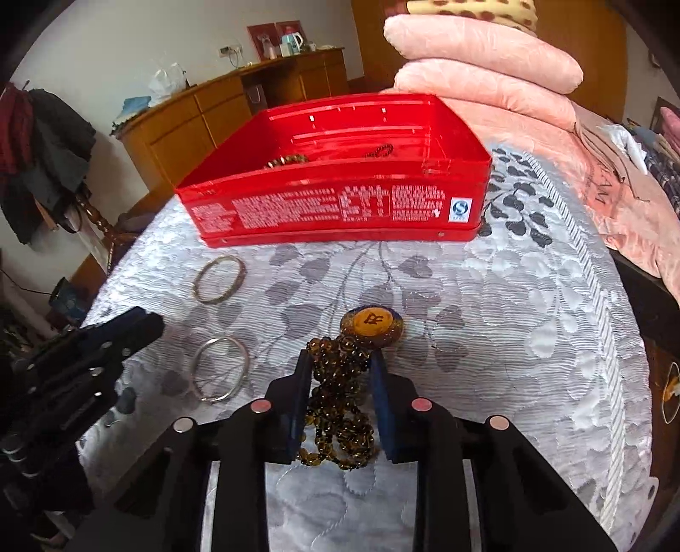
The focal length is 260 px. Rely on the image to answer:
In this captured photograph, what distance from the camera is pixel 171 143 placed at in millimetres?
1086

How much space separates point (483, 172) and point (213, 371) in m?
0.21

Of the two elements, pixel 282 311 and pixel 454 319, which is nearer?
pixel 454 319

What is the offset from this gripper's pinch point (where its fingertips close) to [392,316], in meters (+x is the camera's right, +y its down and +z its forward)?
(0.027, -0.022, 0.007)

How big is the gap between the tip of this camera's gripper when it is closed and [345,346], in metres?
0.01

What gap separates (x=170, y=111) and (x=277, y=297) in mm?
1565

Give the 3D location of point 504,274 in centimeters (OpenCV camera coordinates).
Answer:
(11.6, -1.1, 15.8)

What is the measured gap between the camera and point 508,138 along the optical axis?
18.37 inches

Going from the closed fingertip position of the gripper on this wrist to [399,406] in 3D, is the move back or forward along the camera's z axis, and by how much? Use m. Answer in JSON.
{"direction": "back", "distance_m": 0.054}

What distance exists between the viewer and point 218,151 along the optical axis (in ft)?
0.75

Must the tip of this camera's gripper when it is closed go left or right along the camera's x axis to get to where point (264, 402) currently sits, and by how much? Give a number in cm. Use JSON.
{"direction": "left", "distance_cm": 2.5}

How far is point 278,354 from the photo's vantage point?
0.15 meters

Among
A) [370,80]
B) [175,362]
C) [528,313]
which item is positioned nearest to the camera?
[528,313]

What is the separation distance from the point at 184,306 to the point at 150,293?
0.202ft

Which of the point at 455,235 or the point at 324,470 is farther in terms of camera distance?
the point at 455,235

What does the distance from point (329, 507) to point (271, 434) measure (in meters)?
0.07

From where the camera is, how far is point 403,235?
18.6cm

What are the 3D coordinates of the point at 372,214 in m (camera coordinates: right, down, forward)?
(0.023, -0.052, 0.175)

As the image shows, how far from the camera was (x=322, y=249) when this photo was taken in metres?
0.20

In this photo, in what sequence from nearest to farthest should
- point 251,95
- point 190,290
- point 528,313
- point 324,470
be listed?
point 324,470
point 528,313
point 190,290
point 251,95

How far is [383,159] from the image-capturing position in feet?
0.46

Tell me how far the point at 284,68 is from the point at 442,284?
7.775 feet

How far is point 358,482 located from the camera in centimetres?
10.2

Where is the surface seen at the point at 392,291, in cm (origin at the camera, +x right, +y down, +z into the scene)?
(3.4, 0.2, 16.7)

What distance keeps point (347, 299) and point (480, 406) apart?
0.10 metres

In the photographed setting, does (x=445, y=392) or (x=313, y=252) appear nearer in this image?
(x=445, y=392)

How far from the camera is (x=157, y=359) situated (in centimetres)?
16.1
